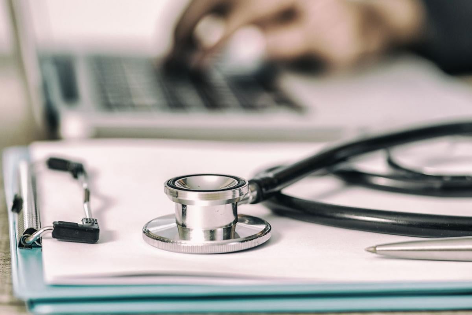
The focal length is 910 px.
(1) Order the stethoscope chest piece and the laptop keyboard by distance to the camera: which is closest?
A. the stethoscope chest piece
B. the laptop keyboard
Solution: A
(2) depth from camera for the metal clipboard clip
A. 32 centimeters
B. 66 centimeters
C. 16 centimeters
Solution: A
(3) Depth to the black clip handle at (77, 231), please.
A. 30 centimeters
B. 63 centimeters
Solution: A
